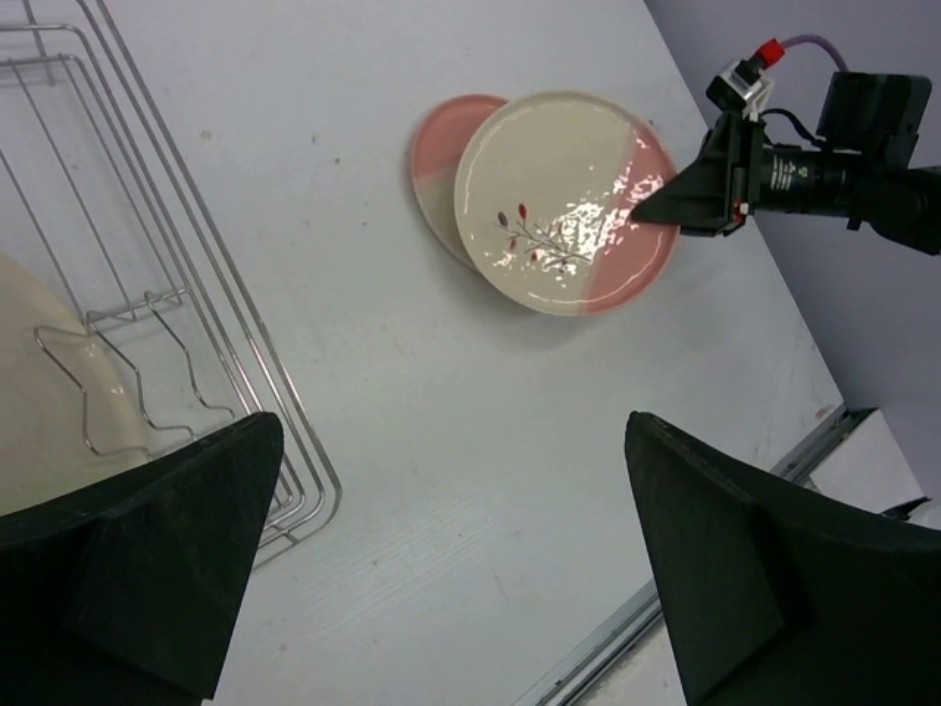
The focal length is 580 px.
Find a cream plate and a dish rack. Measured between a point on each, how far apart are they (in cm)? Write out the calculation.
Cream plate: pixel (556, 168), depth: about 54.3 cm
Dish rack: pixel (125, 241), depth: about 41.8 cm
Gap across the image: about 34.7 cm
Depth gap = 54.3 - 41.8 = 12.5 cm
Straight-line distance = sqrt(gap across the image^2 + depth gap^2) = sqrt(34.7^2 + 12.5^2) = 36.9 cm
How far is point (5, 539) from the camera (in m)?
0.07
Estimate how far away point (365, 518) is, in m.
0.45
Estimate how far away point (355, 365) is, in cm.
47.6
